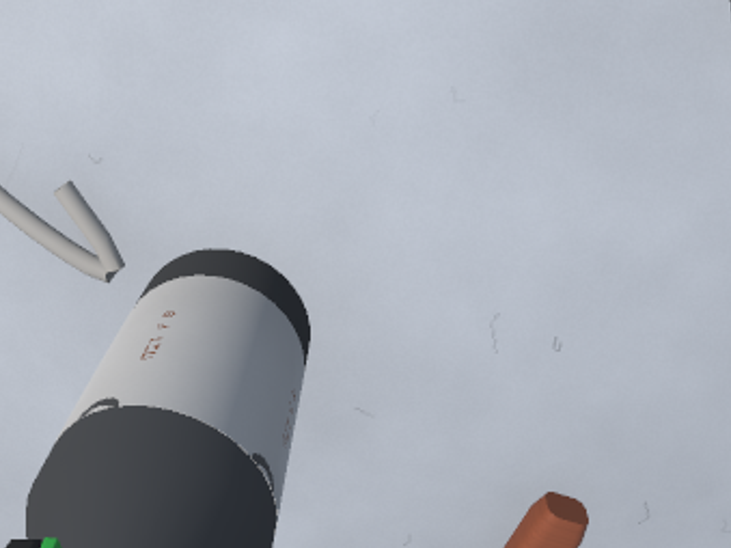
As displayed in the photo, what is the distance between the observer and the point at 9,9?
0.170m

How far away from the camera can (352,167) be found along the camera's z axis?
7.19 inches

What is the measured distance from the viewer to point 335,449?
215mm

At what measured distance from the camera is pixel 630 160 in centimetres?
17.9

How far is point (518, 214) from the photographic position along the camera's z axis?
0.609 feet

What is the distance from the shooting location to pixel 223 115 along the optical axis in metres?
0.179

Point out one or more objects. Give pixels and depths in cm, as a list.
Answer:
- bottle (169, 499): 11.8 cm

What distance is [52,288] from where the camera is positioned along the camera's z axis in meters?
0.198
